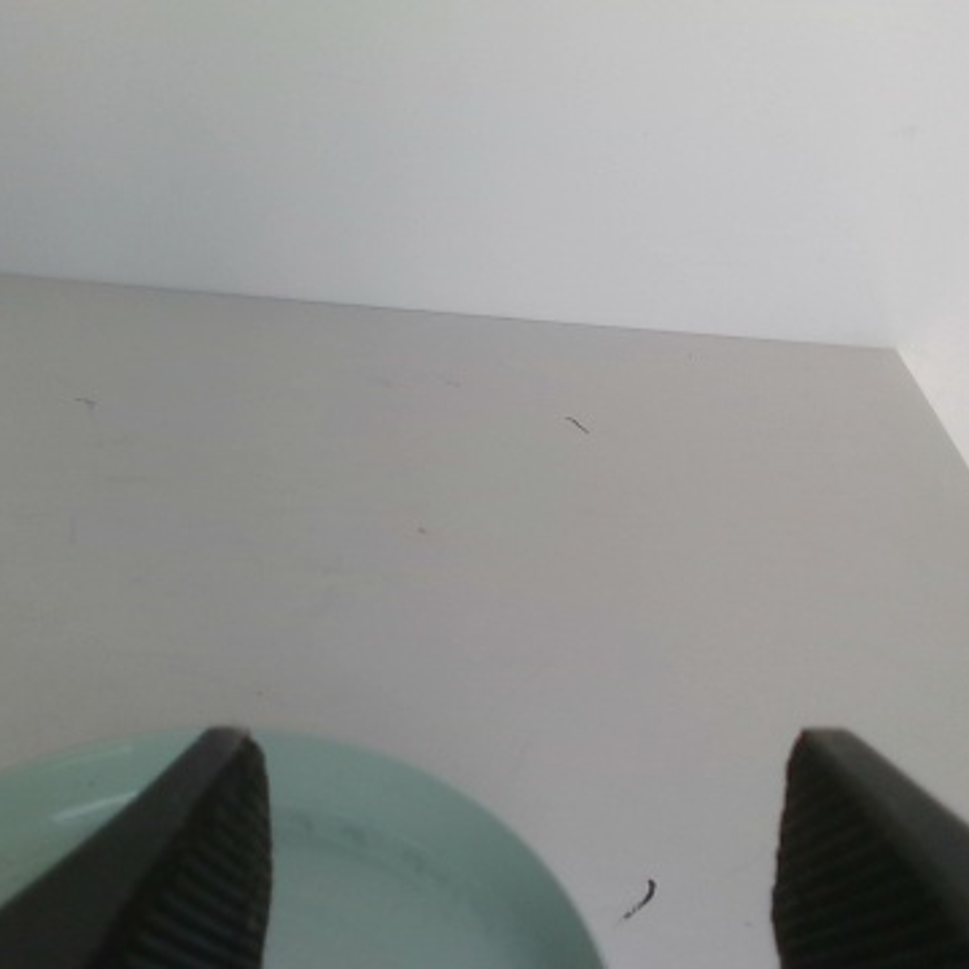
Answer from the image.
**Question:** Quick one: is the mint green bowl near 370,876 leftward of the tool tip? Write 1 for yes and 0 for no.
**Answer:** 1

**Question:** how far ahead of the gripper tips is the mint green bowl near 370,876 along its axis
Use m. No need to be exact. Number only.
**Answer:** 0.16

